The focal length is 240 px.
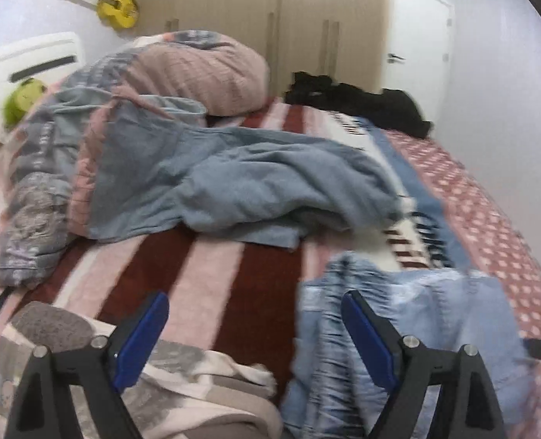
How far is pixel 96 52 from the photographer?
1.08m

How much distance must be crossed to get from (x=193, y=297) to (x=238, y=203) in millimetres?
117

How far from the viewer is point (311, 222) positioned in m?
0.31

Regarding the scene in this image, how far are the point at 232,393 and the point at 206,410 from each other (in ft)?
0.07

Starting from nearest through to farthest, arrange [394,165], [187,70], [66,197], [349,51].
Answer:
1. [66,197]
2. [187,70]
3. [394,165]
4. [349,51]

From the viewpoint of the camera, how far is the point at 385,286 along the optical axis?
19.1 centimetres

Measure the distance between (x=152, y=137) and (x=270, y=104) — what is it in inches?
30.31

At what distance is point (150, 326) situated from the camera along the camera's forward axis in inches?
3.40

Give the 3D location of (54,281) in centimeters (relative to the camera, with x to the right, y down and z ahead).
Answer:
(-28.8, 8.2, 21.0)

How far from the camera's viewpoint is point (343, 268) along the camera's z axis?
19.8 centimetres

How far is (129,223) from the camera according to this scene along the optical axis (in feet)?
0.98

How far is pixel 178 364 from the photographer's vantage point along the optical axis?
0.15 metres

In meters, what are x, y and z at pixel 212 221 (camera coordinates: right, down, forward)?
(-0.068, 0.002, 0.274)

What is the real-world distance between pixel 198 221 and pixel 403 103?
93.2 centimetres

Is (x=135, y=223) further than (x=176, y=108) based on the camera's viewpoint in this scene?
No

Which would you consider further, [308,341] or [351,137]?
[351,137]

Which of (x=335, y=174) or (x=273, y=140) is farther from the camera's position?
(x=273, y=140)

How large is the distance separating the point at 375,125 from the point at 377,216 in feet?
2.52

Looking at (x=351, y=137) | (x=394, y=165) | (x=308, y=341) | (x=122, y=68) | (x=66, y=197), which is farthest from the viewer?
(x=351, y=137)

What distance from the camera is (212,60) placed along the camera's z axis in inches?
21.88

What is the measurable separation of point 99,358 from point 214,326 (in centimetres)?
16.1

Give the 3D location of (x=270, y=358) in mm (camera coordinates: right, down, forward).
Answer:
(2, 123, 184)

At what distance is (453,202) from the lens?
16.87 inches
